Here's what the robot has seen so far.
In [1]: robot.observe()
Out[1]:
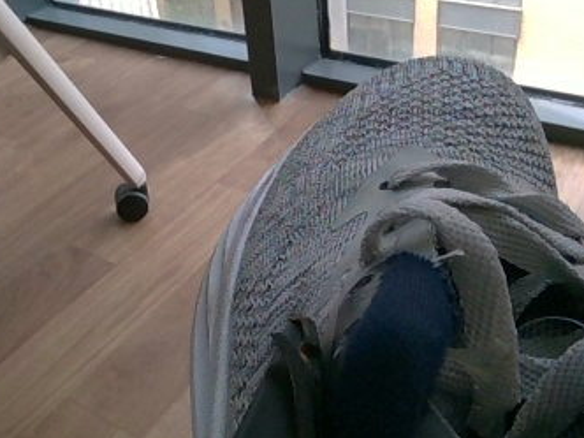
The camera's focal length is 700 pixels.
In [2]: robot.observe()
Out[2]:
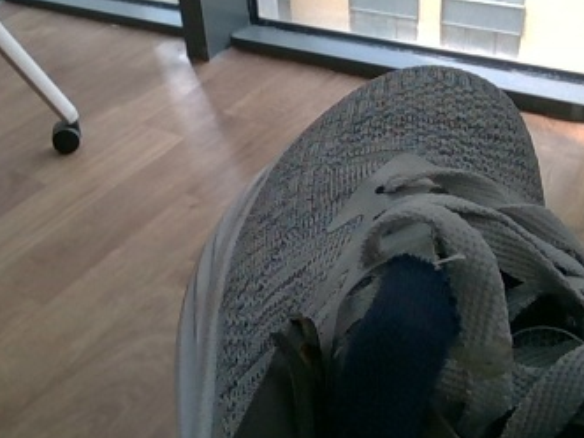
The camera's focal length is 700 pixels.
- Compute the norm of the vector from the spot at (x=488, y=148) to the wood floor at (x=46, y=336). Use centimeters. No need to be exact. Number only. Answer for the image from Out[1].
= 85
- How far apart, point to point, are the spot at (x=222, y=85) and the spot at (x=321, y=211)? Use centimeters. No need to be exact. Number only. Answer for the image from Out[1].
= 135
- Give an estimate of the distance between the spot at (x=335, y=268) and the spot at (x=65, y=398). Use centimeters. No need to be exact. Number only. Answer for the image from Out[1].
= 79
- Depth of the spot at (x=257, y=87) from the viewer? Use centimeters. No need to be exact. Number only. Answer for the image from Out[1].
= 139
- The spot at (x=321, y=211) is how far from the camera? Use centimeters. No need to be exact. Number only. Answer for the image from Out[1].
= 16
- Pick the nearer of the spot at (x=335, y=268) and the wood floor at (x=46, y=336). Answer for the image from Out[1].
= spot at (x=335, y=268)
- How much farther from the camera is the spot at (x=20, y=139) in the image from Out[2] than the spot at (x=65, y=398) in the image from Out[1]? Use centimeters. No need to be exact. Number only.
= 53
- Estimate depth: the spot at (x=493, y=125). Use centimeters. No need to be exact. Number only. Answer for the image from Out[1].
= 17
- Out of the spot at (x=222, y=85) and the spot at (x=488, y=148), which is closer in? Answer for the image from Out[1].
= spot at (x=488, y=148)
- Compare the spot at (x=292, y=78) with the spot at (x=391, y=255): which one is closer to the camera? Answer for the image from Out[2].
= spot at (x=391, y=255)
